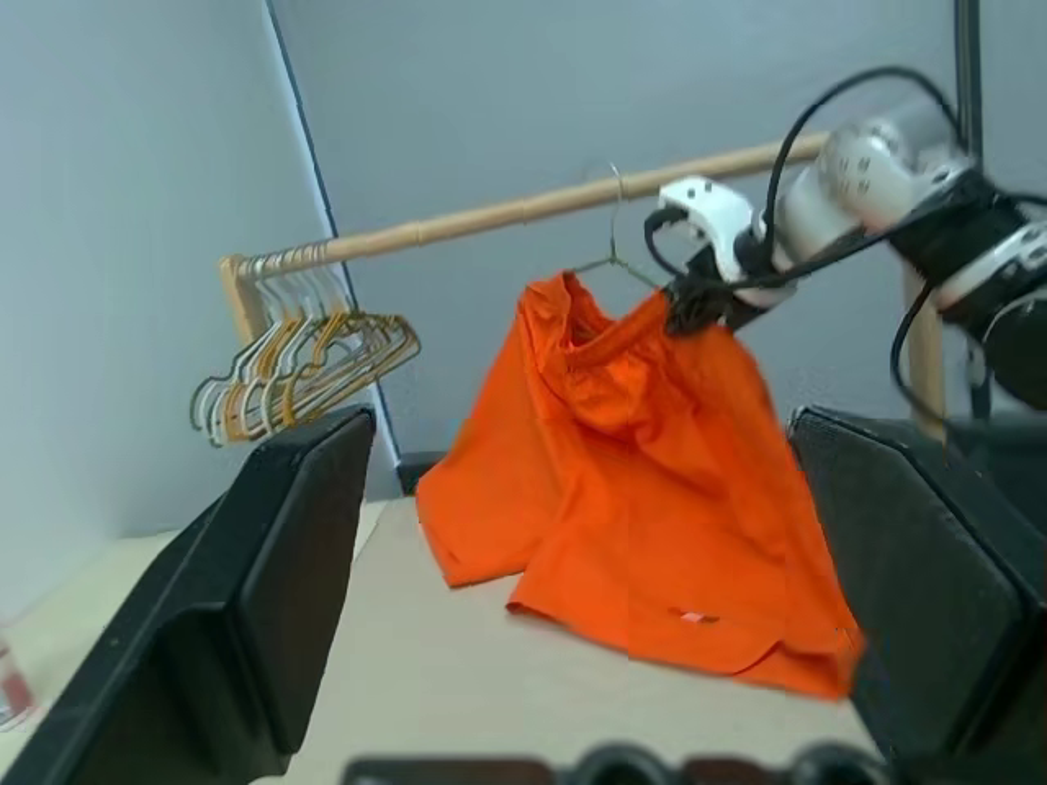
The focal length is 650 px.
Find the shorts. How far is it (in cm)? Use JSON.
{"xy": [630, 475], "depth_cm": 59.5}
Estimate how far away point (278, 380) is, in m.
0.724
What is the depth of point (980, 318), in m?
0.349
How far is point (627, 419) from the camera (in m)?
0.575
